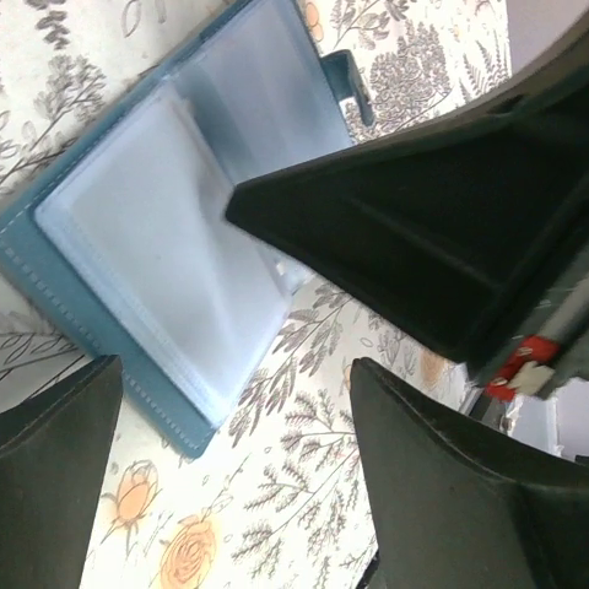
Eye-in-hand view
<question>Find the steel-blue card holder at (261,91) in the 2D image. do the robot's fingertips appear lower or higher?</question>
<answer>lower</answer>
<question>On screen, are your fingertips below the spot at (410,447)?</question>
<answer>no</answer>
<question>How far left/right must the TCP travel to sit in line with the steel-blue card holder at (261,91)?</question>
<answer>right: 0.8cm</answer>
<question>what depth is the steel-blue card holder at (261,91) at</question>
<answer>19.1cm</answer>
